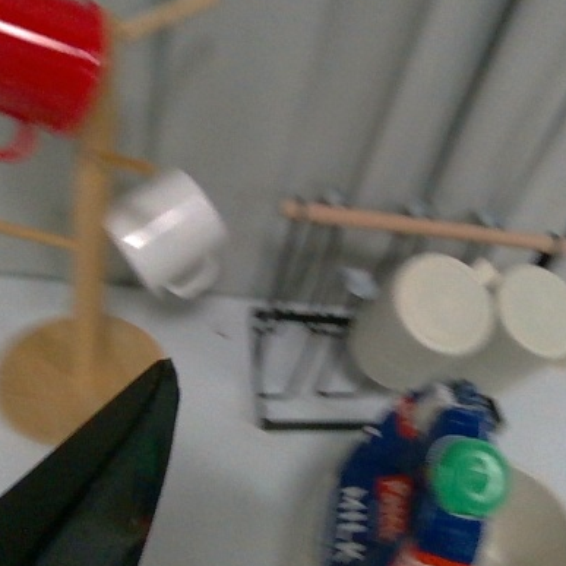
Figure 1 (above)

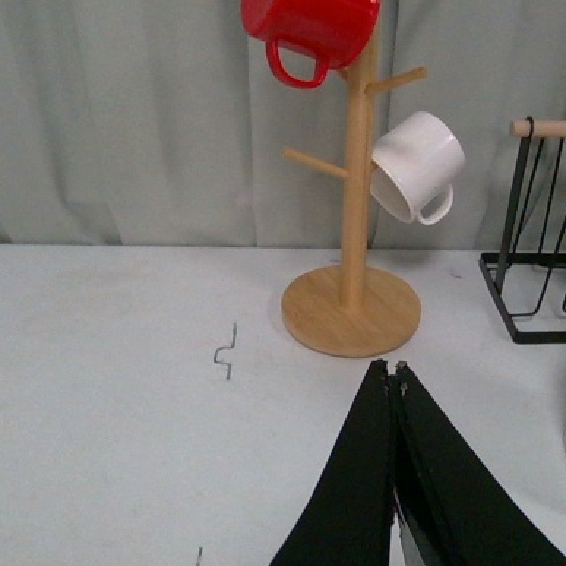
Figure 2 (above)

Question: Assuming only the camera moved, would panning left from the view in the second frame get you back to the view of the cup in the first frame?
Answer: No.

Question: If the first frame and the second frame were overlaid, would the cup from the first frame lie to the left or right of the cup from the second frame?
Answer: Left.

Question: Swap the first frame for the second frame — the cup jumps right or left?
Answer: Right.

